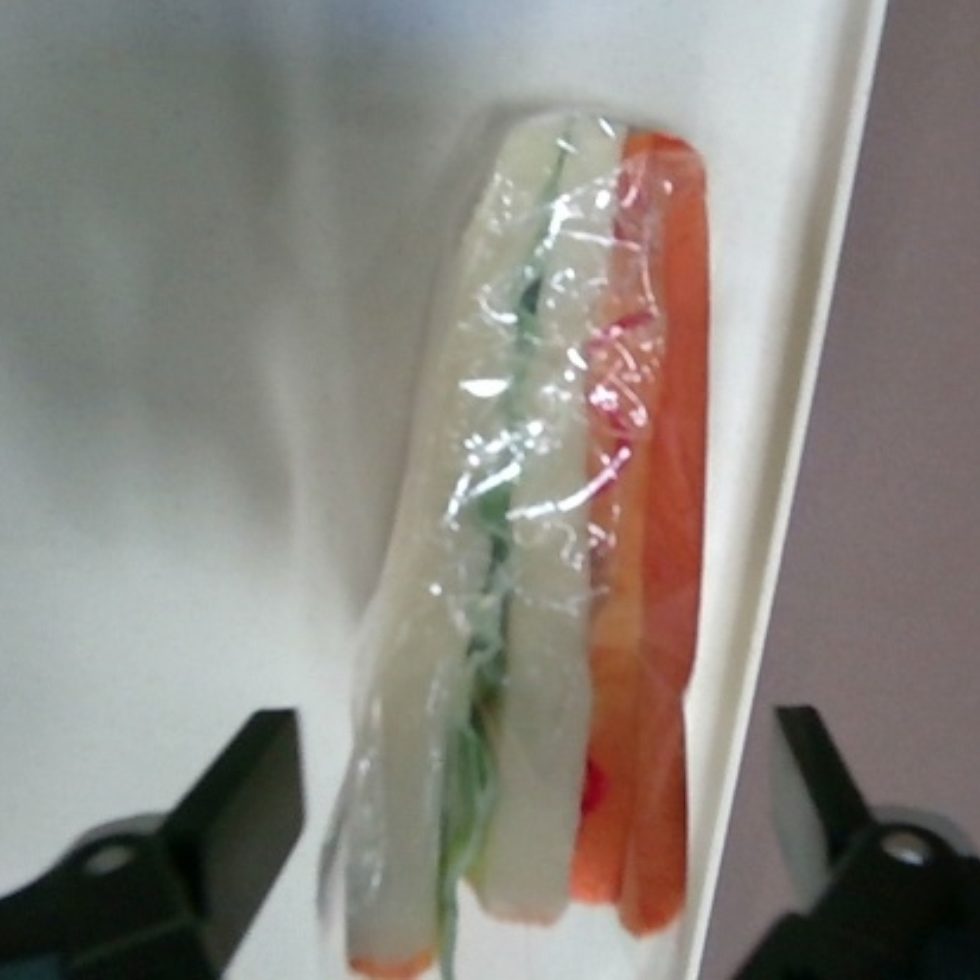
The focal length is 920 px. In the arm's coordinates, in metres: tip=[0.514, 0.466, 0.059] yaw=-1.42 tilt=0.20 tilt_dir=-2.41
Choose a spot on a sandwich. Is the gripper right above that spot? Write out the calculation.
Sandwich: pixel (558, 554)
Where the gripper would land: (542, 700)
Gap right in the picture ~ 0.005 m
Gap up in the picture ~ 0.025 m
Picture right, in the arm's axes = (cos(yaw), sin(yaw)) = (cos(-1.42), sin(-1.42)) = (0.150, -0.989)
Picture up, in the arm's axes = (-sin(yaw), cos(yaw)) = (0.989, 0.150)
Move = gap right * picture right + gap up * picture up = 0.005 * (0.150, -0.989) + 0.025 * (0.989, 0.150) = (0.025, -0.001) m
Goal = tip + move = (0.514, 0.466) + (0.025, -0.001) = (0.539, 0.465) m
Length of the move = sqrt(0.025**2 + (-0.001)**2) = 0.025 m
Lined up (within 0.02 m)? 0.025 >= 0.02, so no
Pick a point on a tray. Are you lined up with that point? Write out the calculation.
Tray: pixel (119, 319)
Where the gripper would land: (542, 700)
Gap right in the picture ~ -0.084 m
Gap up in the picture ~ 0.061 m
Picture right, in the arm's axes = (cos(yaw), sin(yaw)) = (cos(-1.42), sin(-1.42)) = (0.150, -0.989)
Picture up, in the arm's axes = (-sin(yaw), cos(yaw)) = (0.989, 0.150)
Move = gap right * picture right + gap up * picture up = -0.084 * (0.150, -0.989) + 0.061 * (0.989, 0.150) = (0.048, 0.092) m
Goal = tip + move = (0.514, 0.466) + (0.048, 0.092) = (0.562, 0.558) m
Length of the move = sqrt(0.048**2 + 0.092**2) = 0.104 m
Lined up (within 0.02 m)? 0.104 >= 0.02, so no
